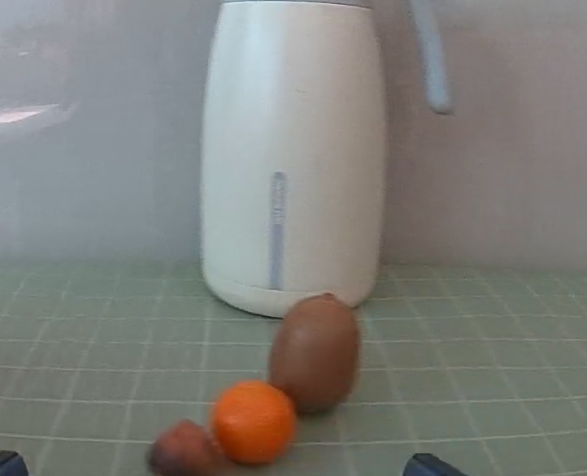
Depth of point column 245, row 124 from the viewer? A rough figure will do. Its depth is about 38 cm.
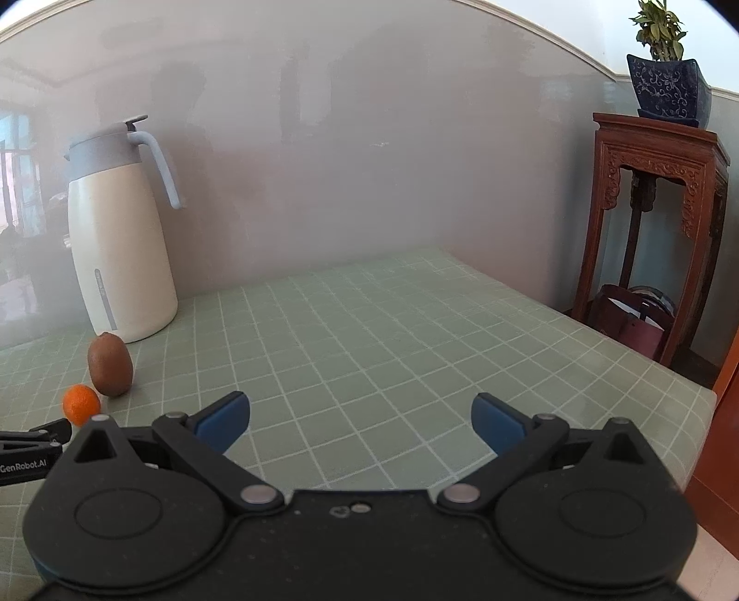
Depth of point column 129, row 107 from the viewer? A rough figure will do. Its depth is about 34 cm.
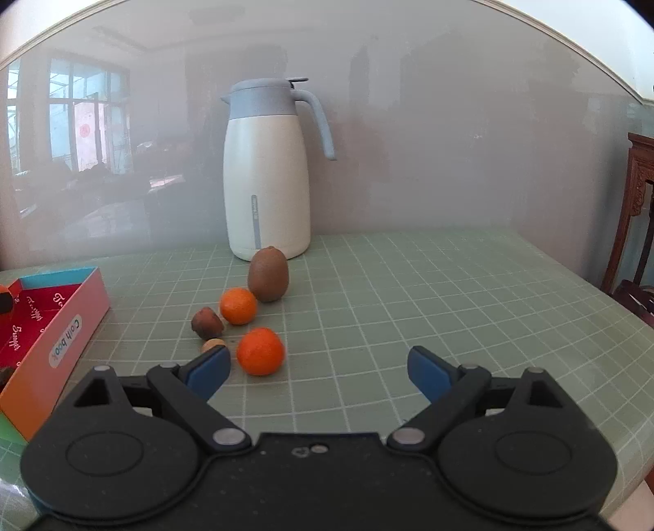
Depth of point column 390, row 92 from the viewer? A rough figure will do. Its depth is about 46 cm.
